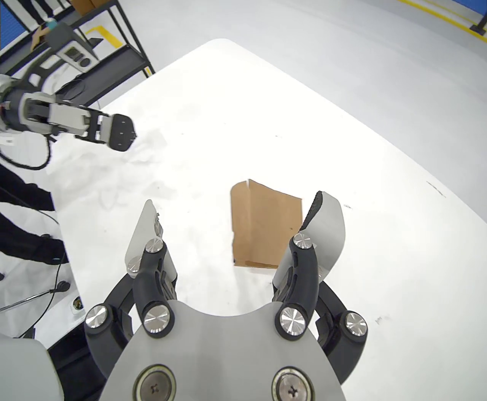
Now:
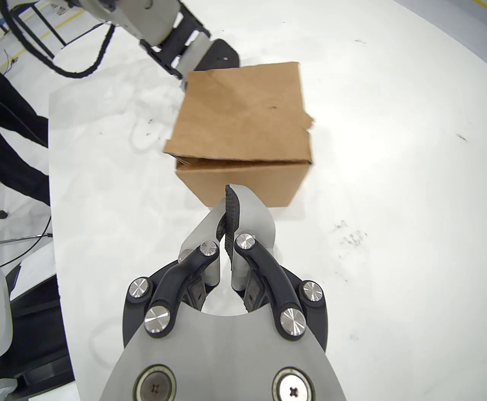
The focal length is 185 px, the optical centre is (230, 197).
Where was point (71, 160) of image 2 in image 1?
[87, 256]
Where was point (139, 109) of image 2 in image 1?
[131, 209]
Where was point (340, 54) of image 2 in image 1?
[269, 148]
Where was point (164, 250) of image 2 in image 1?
hidden
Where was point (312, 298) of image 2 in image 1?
on the gripper
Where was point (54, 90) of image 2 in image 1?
[55, 191]
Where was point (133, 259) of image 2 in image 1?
hidden
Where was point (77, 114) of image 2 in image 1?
[82, 214]
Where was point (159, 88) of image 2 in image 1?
[144, 188]
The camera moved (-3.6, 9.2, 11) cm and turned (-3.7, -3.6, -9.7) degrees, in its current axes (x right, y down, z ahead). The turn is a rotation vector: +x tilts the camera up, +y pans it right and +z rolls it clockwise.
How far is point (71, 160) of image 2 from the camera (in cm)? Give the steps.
In image 1: (87, 256)
Lens distortion: small
Corrected for the turn = (87, 256) rotated by (3.7, 3.6, 9.7) degrees = (100, 218)
Disparity in y = 218 - 160 = 58 px
Pixels from centre = 218 - 197 = 21 px
Depth = (focal length * move down - pixels from centre * move ahead) / disparity = (185 * 9.2 - 21 * 11) / 58 = (1702 - 231) / 58 = 1471 / 58 = 25.4 cm
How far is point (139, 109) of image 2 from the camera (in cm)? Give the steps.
In image 1: (131, 209)
Lens distortion: small
Corrected for the turn = (131, 209) rotated by (3.7, 3.6, 9.7) degrees = (146, 182)
Disparity in y = 182 - 109 = 73 px
Pixels from centre = 182 - 197 = -15 px
Depth = (focal length * move down - pixels from centre * move ahead) / disparity = (185 * 9.2 - (-15) * 11) / 73 = (1702 - (-165)) / 73 = 1867 / 73 = 25.6 cm
